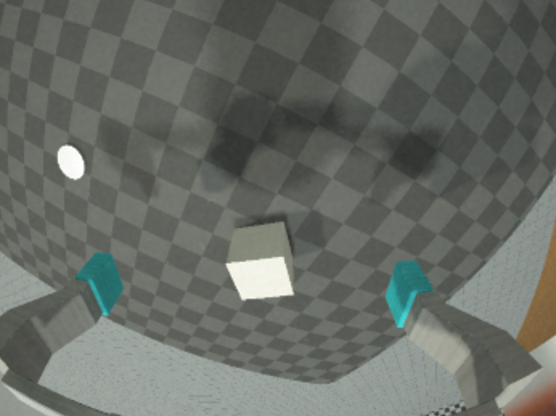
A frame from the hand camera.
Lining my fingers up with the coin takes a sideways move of 110 millimeters to the left.
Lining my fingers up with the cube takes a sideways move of 3 millimeters to the right.
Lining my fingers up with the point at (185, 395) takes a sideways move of 117 millimeters to the left.
